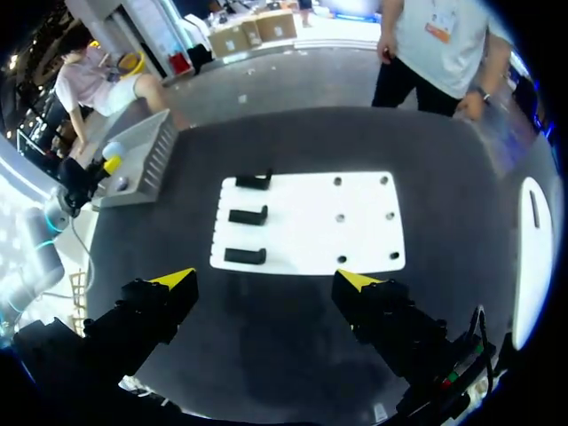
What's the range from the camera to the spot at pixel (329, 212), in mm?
266 mm.
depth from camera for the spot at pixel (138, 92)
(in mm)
665 mm.
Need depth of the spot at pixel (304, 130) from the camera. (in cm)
34.2 cm.
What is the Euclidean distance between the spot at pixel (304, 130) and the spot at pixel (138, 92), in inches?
37.6 in.
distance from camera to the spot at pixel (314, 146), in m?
0.322 m.
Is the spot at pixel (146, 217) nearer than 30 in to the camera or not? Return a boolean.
True
